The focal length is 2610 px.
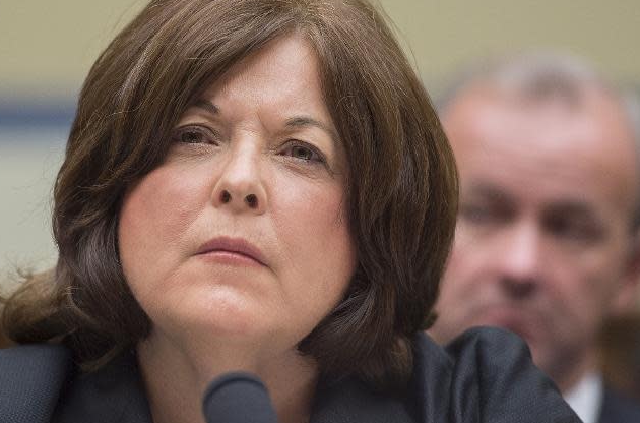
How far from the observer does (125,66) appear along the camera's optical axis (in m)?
4.04

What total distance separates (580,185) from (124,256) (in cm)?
238

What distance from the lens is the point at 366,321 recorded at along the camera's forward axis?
4.13 m

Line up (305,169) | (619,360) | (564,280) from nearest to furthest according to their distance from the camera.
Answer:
(305,169) → (564,280) → (619,360)

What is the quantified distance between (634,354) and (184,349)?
19.6 ft

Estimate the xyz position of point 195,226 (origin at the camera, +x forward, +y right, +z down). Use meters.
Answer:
(3.78, -0.18, 0.02)

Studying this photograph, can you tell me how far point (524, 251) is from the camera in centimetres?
599

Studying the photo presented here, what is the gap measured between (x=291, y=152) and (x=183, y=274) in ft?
0.95

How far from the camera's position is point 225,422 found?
3.08 meters

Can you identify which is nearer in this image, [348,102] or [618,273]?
[348,102]

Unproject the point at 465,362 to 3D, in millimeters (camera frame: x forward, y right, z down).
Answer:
(4277, 239, 247)

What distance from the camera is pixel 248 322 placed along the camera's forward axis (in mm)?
3734

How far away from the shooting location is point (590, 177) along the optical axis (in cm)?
624

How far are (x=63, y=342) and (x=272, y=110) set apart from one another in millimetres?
626

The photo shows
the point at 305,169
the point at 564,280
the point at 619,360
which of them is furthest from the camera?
the point at 619,360

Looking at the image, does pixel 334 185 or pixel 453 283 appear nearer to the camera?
pixel 334 185

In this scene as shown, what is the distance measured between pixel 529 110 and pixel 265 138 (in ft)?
8.91

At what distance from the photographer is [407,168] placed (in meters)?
4.15

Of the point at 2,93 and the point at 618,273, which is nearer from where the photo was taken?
the point at 618,273

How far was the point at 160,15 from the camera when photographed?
4.05 m

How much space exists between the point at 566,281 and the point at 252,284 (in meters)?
2.44

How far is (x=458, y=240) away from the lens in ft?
19.8

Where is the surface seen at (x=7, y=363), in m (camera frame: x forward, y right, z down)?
(4.03, -0.48, 0.23)
